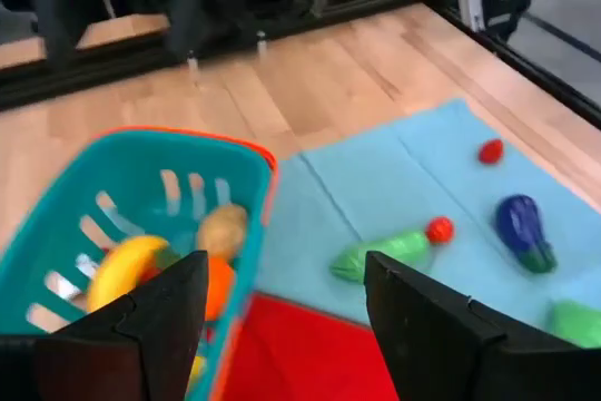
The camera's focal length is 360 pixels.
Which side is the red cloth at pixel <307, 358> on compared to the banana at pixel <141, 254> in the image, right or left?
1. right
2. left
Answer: 1
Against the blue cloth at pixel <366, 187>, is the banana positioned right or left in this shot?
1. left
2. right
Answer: 1
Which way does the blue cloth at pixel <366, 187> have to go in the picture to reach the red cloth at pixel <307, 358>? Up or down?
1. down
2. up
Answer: 1
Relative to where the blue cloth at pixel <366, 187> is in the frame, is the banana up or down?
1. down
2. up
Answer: 1
